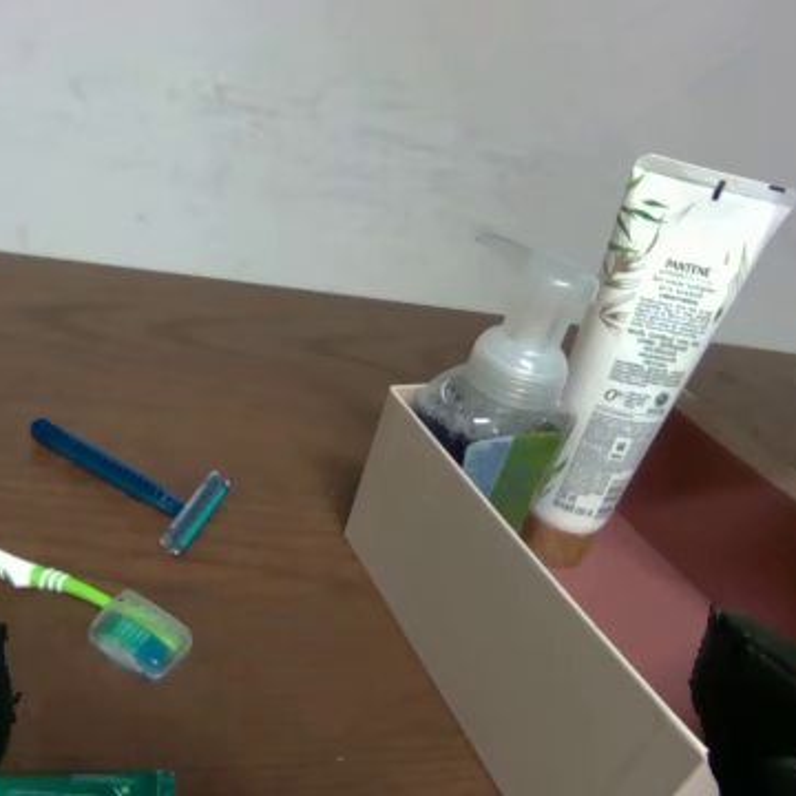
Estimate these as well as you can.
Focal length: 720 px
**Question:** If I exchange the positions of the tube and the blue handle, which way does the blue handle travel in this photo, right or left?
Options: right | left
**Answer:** right

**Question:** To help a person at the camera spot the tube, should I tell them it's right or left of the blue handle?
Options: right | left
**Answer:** right

